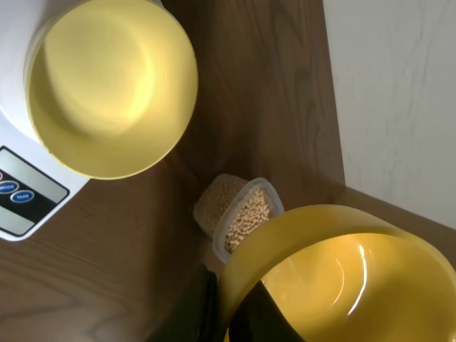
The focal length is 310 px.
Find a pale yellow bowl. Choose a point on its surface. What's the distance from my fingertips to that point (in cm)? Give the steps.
Where the fingertips would meet: pixel (219, 280), depth: about 9.5 cm
Pale yellow bowl: pixel (364, 286), depth: about 10.2 cm
Ahead = object depth - fingertip depth = 10.2 - 9.5 = 0.7 cm
Right of the fingertips: about 4.8 cm
Down from the fingertips: about 0.5 cm
Straight-line distance = sqrt(ahead^2 + right^2 + down^2) = sqrt(0.7^2 + 4.8^2 + 0.5^2) = 4.9 cm
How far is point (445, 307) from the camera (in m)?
0.09
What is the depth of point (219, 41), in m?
0.35
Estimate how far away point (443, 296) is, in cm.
9.2
